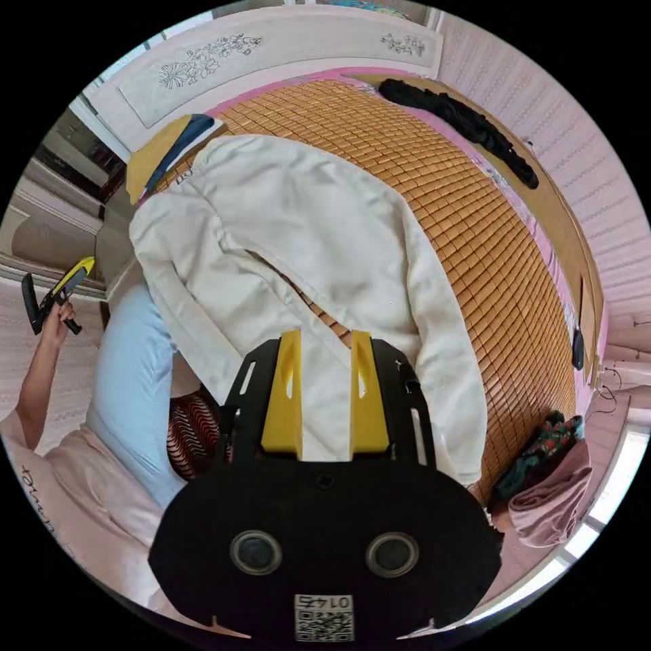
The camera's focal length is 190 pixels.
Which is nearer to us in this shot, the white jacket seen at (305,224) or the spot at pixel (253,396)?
the spot at pixel (253,396)
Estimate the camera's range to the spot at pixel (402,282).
234 mm
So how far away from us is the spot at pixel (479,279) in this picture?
250 mm
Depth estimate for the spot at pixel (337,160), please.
243 mm
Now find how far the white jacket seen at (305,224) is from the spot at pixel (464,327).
265 mm
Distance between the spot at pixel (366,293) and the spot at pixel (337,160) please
243 mm
